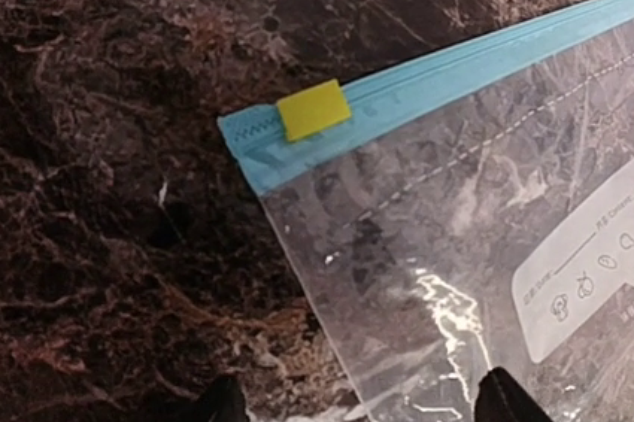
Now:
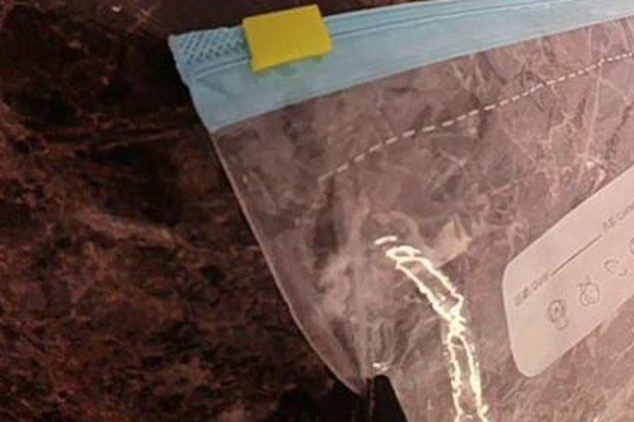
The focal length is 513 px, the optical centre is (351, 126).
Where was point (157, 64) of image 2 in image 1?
[377, 29]
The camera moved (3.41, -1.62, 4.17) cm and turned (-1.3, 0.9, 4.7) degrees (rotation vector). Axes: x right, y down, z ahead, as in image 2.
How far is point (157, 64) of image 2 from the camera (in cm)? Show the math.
Match in image 1: (377, 29)
Lens distortion: too large to triangulate
Estimated depth ~ 7.9 cm
